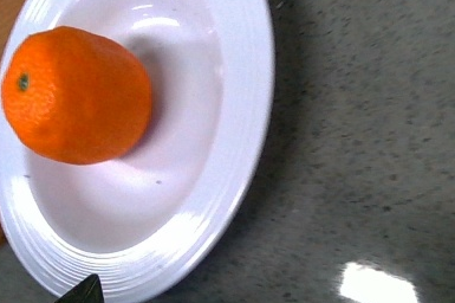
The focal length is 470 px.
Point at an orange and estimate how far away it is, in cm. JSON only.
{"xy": [75, 92], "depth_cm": 22.3}
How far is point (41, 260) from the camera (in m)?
0.280
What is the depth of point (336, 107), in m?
0.223
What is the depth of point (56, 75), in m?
0.220
